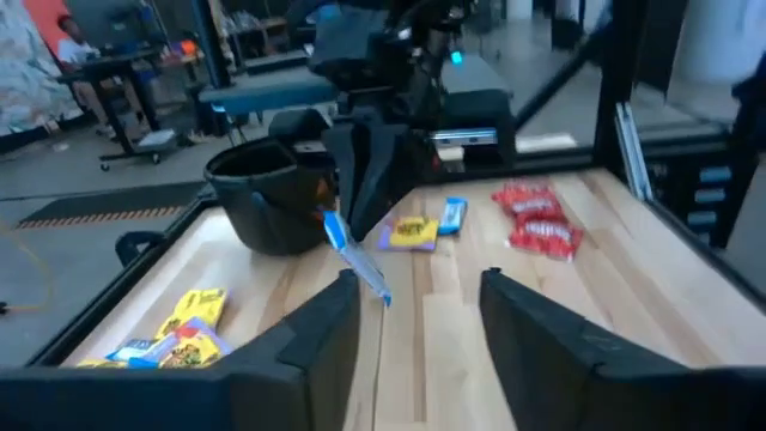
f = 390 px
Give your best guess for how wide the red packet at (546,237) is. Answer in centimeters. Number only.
7.8
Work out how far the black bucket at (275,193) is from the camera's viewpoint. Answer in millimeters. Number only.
480
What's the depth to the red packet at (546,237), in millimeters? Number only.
495
